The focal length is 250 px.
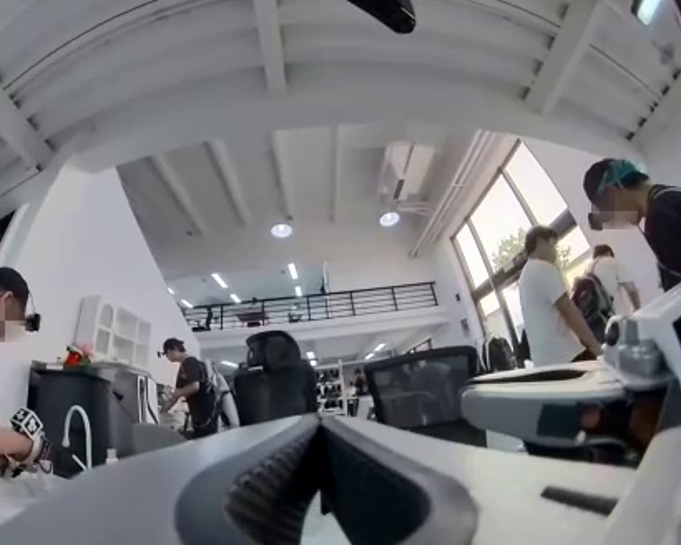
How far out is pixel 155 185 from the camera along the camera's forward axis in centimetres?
480.6

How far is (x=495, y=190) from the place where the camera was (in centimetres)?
476.4

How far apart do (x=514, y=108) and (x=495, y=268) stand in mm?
4297

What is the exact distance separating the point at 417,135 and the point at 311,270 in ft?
13.681

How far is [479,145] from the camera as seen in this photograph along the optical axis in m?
4.189

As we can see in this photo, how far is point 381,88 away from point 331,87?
30.0 centimetres

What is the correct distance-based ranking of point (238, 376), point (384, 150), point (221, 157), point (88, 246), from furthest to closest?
point (384, 150) → point (221, 157) → point (88, 246) → point (238, 376)

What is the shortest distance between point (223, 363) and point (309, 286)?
304.2 cm

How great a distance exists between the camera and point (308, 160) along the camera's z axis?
218.68 inches

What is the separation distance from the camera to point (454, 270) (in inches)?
243.22

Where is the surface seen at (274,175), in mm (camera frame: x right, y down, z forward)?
(-1562, -2384, 5800)

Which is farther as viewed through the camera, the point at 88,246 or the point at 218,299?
the point at 218,299

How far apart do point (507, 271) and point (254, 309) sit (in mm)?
5937

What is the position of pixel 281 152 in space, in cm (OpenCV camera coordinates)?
(-125.6, -266.3, 516.6)

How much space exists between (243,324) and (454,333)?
548.8cm

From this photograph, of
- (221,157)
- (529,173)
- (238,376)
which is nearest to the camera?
(238,376)

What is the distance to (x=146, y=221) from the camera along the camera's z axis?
220.10 inches

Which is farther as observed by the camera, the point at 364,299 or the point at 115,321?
the point at 364,299

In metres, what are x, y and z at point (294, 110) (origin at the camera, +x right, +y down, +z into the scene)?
(-0.246, -0.929, 1.294)

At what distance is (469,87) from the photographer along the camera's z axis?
145.3cm

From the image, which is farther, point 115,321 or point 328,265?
point 328,265

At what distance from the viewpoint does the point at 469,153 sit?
4396 millimetres

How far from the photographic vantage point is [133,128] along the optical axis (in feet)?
3.672
